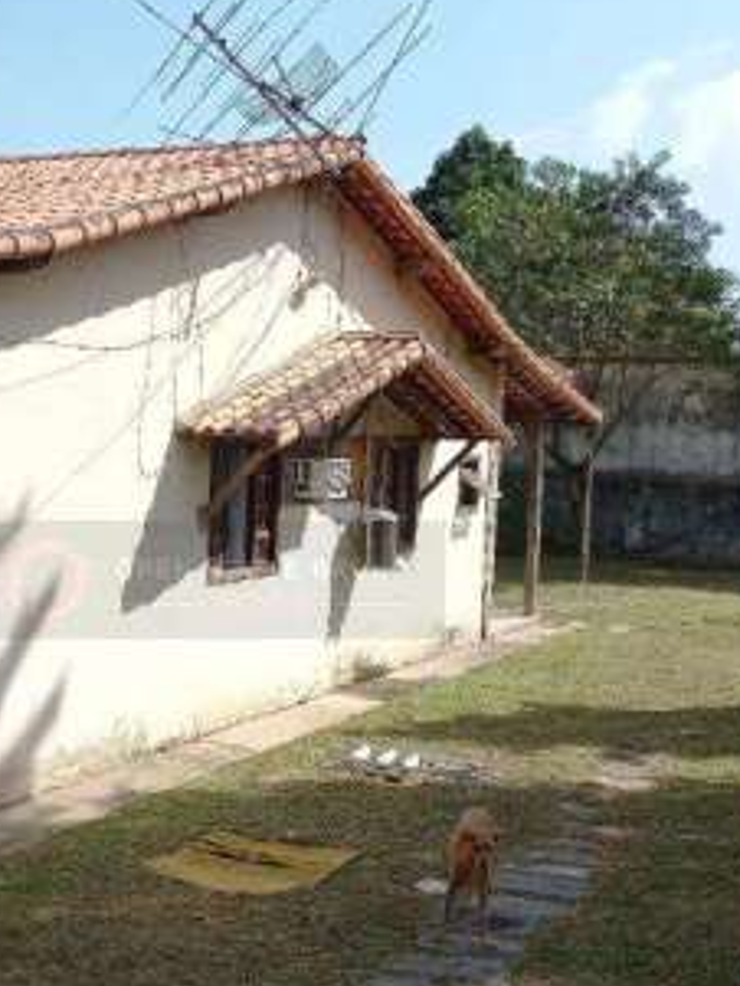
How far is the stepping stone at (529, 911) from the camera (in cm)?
741.0
